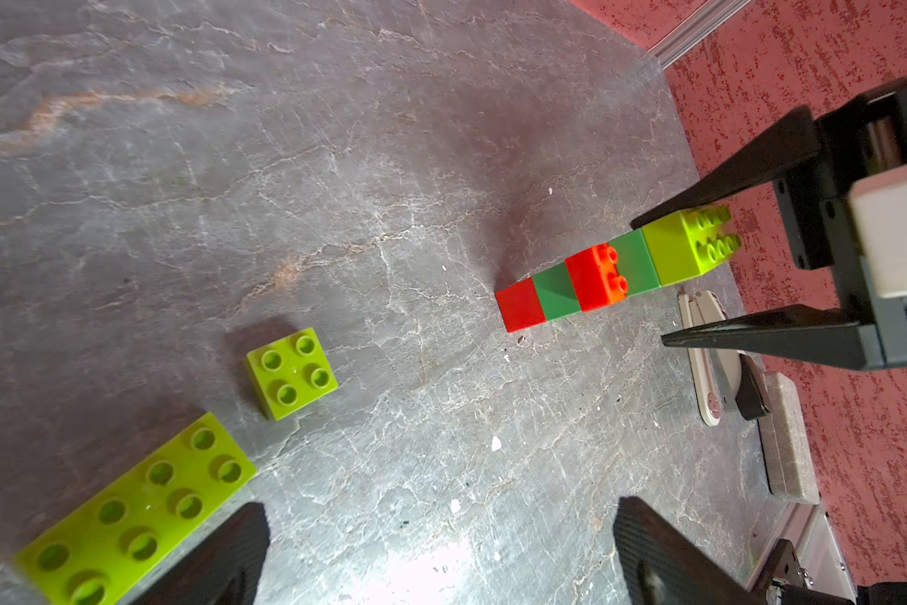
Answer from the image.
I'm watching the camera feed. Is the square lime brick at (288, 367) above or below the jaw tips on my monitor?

Above

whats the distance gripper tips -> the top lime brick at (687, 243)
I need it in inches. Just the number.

7

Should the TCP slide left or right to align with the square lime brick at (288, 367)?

left

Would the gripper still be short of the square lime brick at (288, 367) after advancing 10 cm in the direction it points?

No

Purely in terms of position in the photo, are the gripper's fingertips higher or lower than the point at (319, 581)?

Higher

